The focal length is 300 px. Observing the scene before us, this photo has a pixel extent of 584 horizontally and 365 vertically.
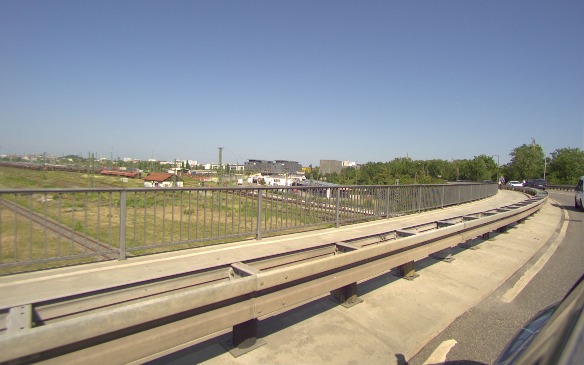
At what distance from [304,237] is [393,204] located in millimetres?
35480

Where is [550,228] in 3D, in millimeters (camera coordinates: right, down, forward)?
(7733, 1394, 8877)

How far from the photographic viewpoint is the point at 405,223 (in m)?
8.23

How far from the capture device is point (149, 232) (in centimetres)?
4265

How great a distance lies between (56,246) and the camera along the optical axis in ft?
111

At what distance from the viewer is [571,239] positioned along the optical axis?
763 cm

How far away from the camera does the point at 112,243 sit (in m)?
36.9

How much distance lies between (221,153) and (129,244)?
1441 inches

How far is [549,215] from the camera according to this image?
39.2ft

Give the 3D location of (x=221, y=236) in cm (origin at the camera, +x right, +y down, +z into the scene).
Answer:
(-947, 779, 4285)

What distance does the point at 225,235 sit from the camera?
42832mm

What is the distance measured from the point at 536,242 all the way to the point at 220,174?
67.4 meters

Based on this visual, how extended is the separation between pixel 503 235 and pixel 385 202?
2.90 meters

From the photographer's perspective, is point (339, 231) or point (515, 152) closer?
point (339, 231)

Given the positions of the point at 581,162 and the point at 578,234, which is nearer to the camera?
the point at 578,234

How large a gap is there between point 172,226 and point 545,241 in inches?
1907

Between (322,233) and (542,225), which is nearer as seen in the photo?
(542,225)

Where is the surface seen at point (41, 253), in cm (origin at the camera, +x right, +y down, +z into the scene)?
(-2559, 741, 3138)

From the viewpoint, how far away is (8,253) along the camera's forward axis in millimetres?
30750

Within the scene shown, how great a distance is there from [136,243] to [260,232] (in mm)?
16990

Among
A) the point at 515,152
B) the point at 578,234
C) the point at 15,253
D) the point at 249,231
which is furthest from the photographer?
the point at 515,152

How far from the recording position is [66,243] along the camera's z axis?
36.3 m

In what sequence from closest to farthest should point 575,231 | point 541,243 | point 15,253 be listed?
point 541,243 → point 575,231 → point 15,253
